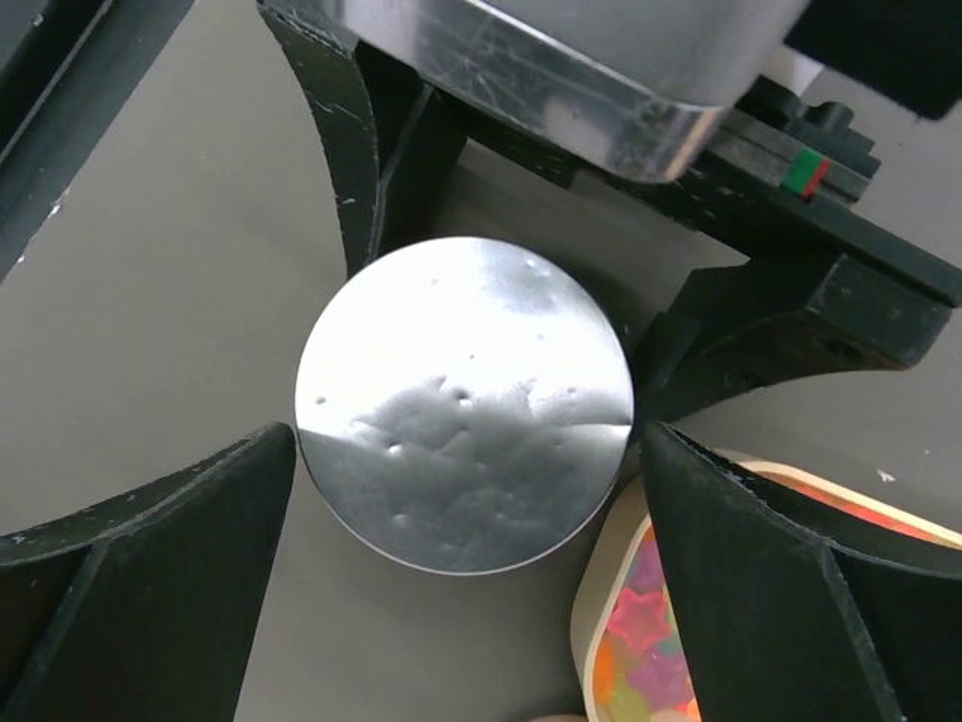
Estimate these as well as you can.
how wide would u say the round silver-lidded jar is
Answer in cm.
8.0 cm
